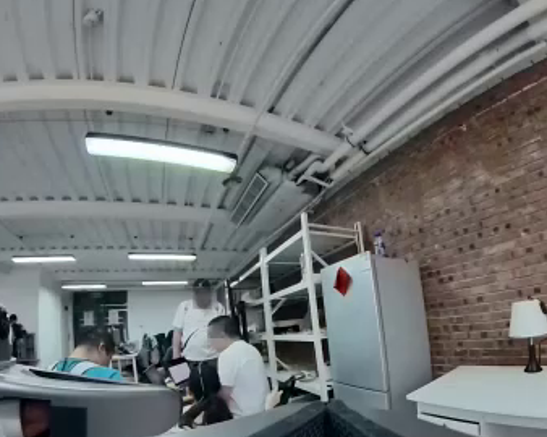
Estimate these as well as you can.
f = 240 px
- range delta the spot at pixel <225, 118> minus the spot at pixel <504, 122>: 0.80 m
- distance camera to the spot at pixel <525, 133>: 1.01 m
- farther from viewpoint the spot at pixel <408, 318> vs the spot at pixel <188, 73>: The spot at pixel <188, 73>
- the spot at pixel <533, 264> depth from viewpoint: 0.85 m
- distance camera to the spot at pixel <413, 332>: 1.25 m
